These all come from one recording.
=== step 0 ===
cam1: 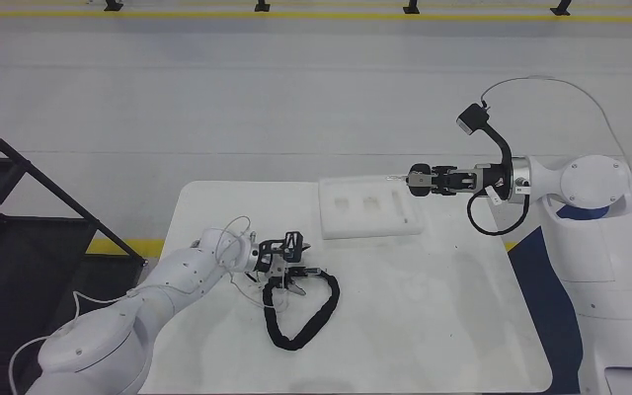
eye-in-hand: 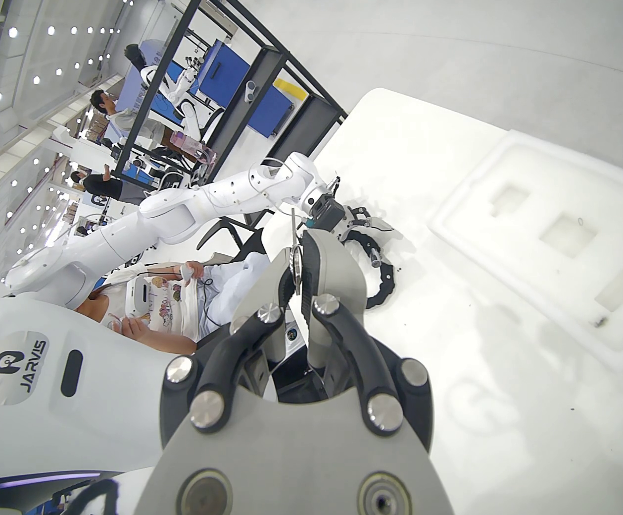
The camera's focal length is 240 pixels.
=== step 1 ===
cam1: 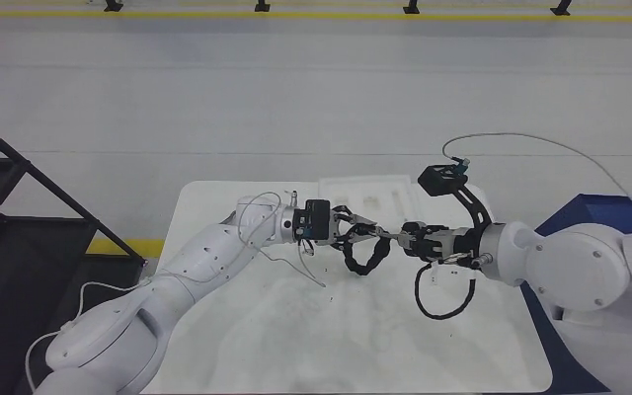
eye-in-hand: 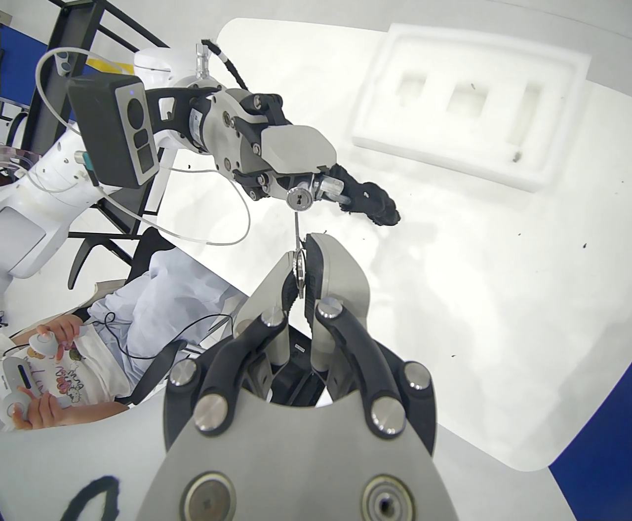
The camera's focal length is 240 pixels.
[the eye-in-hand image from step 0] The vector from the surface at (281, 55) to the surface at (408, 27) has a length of 149 centimeters.
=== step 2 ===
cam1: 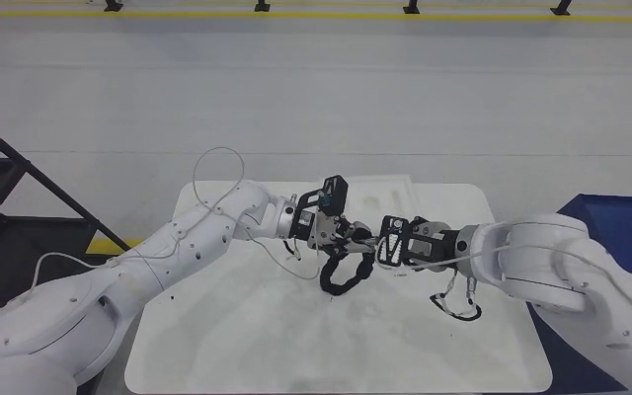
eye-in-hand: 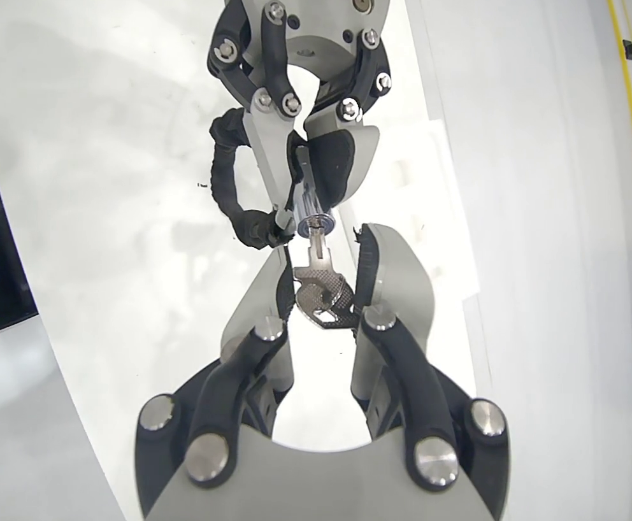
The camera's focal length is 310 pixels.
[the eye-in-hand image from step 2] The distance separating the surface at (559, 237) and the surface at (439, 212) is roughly 155 centimeters.
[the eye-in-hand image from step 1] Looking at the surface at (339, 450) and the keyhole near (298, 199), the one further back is the keyhole near (298, 199).
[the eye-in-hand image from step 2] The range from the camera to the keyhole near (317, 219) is 15 centimeters.
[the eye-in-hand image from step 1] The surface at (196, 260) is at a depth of 62 centimeters.
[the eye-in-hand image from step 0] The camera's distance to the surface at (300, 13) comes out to 310 centimeters.
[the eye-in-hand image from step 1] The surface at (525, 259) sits 35 centimeters from the camera.
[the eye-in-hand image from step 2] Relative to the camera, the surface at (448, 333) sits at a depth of 56 centimeters.
